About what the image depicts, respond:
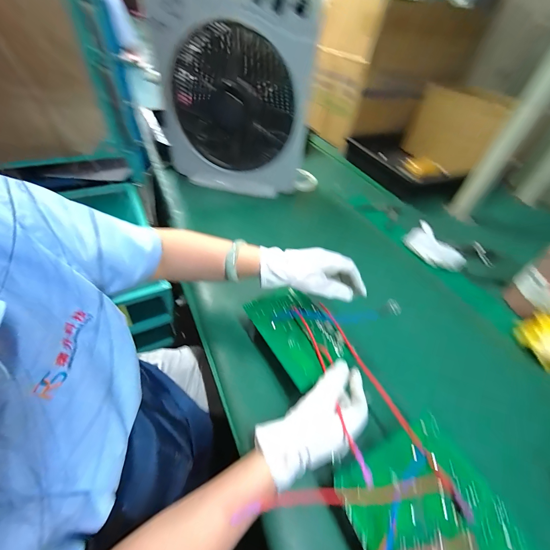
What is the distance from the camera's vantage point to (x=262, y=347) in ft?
1.462

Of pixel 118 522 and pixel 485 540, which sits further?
pixel 118 522

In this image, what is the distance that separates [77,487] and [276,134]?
0.729 metres

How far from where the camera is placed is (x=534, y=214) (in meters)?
0.821

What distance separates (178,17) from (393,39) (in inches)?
25.57

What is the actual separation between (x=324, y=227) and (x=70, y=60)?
71.0 centimetres

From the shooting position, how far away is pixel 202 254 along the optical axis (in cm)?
41.5

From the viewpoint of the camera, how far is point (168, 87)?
67.1cm

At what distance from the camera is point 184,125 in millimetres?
715

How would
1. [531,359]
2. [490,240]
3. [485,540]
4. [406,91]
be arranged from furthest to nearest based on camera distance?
[406,91] → [490,240] → [531,359] → [485,540]

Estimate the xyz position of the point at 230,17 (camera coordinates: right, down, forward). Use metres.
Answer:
(-0.088, -0.504, 0.520)

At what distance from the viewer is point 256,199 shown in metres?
0.762

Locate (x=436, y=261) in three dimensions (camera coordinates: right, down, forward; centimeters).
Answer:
(38.6, -3.3, 63.6)

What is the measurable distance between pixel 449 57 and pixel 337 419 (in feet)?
3.845

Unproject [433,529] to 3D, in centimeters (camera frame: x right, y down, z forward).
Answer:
(15.7, 25.3, 26.4)

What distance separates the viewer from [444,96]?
0.865 meters

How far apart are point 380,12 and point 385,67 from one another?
5.97 inches

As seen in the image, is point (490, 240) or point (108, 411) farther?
point (490, 240)

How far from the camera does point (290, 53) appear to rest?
549 millimetres

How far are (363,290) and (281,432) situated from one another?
0.227 metres

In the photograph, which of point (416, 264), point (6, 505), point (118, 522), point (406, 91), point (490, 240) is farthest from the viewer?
point (406, 91)

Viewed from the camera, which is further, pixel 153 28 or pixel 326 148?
pixel 326 148

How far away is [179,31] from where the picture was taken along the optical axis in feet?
1.825
